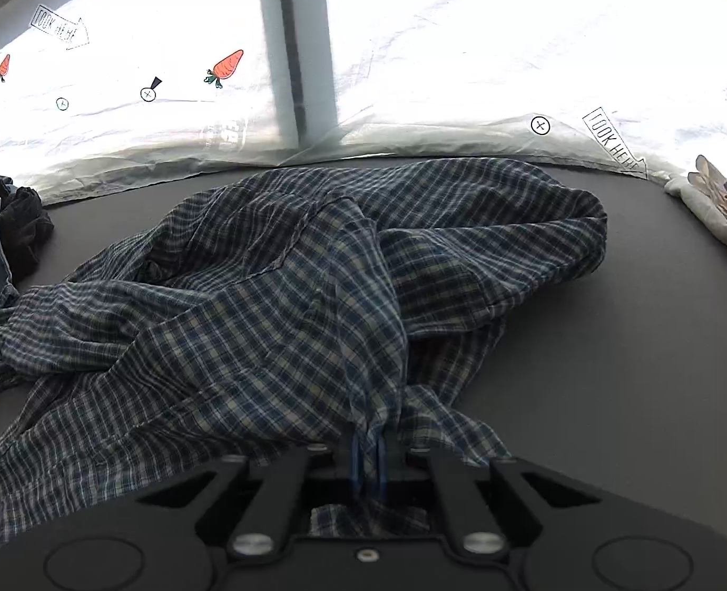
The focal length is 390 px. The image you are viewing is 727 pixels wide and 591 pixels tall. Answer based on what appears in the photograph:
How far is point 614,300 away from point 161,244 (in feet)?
1.276

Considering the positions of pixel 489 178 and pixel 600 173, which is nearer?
pixel 489 178

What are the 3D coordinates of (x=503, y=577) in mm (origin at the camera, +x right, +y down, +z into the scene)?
(20, 40, 43)

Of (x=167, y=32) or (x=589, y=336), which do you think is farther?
(x=167, y=32)

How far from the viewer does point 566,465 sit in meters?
0.183

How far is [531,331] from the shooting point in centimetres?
26.5

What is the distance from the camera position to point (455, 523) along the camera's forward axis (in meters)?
0.058

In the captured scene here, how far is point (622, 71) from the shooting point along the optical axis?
1.325 feet

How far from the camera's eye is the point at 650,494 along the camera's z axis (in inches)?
6.31

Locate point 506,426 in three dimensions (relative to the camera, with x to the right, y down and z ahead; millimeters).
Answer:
(83, 75, 208)

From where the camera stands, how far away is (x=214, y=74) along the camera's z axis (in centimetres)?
46.3

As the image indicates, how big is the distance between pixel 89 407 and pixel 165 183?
1.441 feet

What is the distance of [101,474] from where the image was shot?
6.87 inches

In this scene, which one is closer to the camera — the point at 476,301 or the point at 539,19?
the point at 476,301

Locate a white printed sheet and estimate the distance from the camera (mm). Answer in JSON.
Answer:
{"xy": [469, 74], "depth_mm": 451}

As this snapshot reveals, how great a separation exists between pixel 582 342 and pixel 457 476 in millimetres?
223

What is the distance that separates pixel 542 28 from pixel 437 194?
330mm

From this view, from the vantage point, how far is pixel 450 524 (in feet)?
0.192
